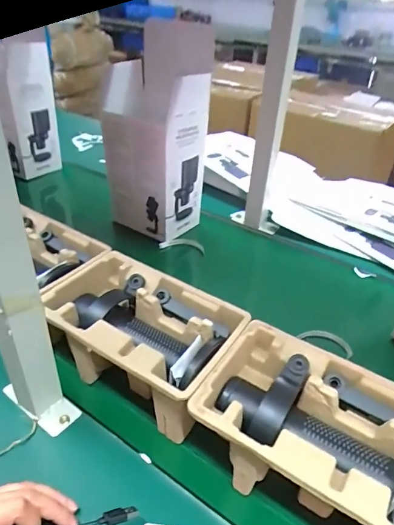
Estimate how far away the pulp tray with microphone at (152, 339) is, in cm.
49.2
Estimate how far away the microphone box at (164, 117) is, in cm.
76.0
